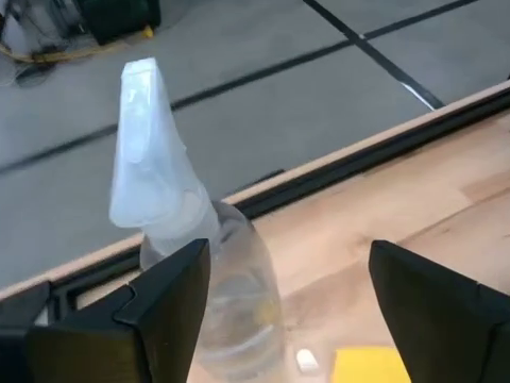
| L/R of the bottle at [162, 203] w.r.t. gripper | Left. |
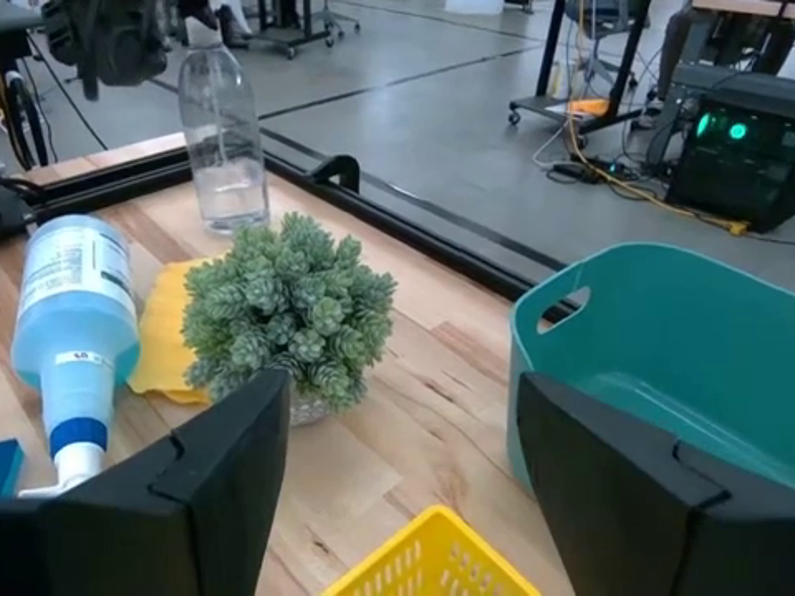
| L/R of the teal bin at [742, 366] w.r.t. gripper | Right. |
